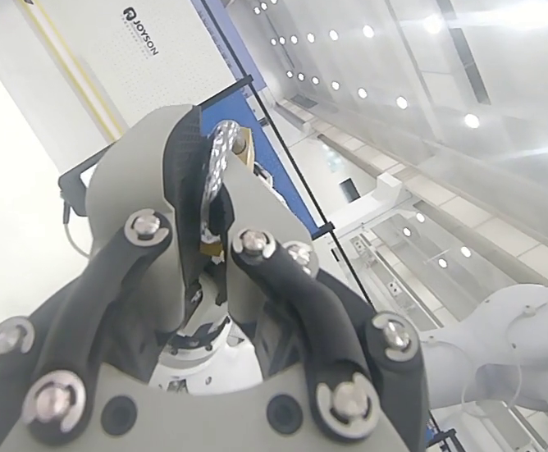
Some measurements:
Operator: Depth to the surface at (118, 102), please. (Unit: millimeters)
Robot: 2805 mm.
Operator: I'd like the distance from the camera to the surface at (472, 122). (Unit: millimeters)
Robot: 5419 mm.
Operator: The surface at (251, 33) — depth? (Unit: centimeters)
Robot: 616.8 cm.
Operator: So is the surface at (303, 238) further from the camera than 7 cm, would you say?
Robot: Yes.
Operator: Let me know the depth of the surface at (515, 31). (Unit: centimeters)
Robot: 411.1 cm.
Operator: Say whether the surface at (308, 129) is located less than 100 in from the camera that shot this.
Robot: No.
